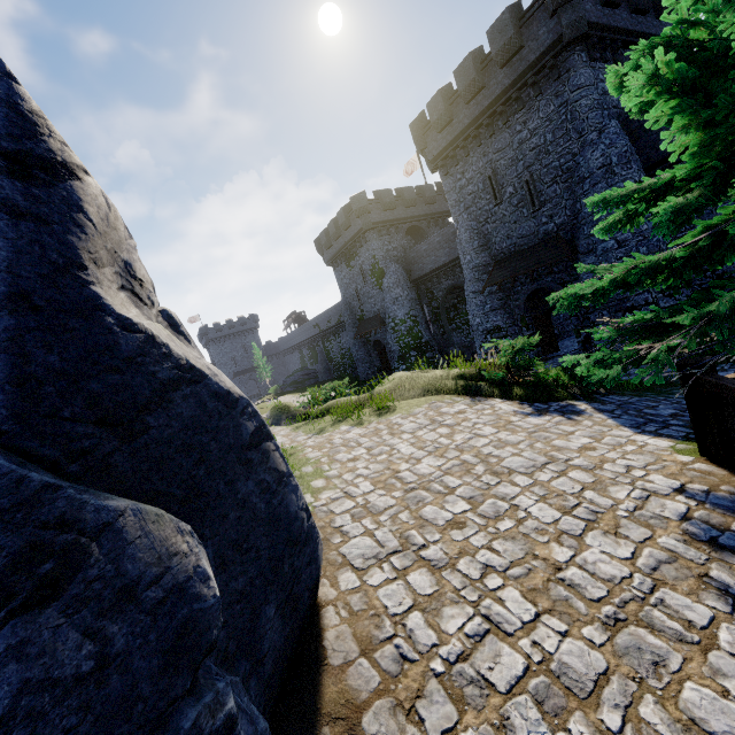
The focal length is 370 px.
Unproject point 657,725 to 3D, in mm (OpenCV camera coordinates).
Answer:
(1911, 2358, 2422)

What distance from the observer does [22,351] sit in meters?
1.46

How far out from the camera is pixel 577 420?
7.13 m

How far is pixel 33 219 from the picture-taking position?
162 cm

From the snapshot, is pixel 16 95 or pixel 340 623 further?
pixel 340 623

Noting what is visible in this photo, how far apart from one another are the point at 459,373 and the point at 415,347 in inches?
925

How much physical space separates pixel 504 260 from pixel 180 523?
23.6 metres

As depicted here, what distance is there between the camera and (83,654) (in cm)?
127

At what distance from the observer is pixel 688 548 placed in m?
3.63

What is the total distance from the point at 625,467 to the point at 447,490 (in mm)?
2460

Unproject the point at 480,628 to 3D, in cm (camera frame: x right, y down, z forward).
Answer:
(99, 229, 322)

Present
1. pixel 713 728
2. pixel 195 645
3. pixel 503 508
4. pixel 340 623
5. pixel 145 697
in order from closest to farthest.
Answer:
pixel 145 697, pixel 195 645, pixel 713 728, pixel 340 623, pixel 503 508

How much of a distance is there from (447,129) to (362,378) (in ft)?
84.0

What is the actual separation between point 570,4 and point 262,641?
23.5 meters

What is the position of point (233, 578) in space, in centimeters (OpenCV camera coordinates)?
(-82, 129, 226)

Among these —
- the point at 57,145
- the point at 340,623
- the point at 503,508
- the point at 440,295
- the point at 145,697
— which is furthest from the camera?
the point at 440,295

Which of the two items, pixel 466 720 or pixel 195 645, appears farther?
pixel 466 720

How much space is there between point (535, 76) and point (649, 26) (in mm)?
6587

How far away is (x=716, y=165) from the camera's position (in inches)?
146

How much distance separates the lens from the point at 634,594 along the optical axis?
10.8 feet

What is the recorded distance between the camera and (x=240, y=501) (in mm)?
2371

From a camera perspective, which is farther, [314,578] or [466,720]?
[314,578]

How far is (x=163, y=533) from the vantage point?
5.48 ft
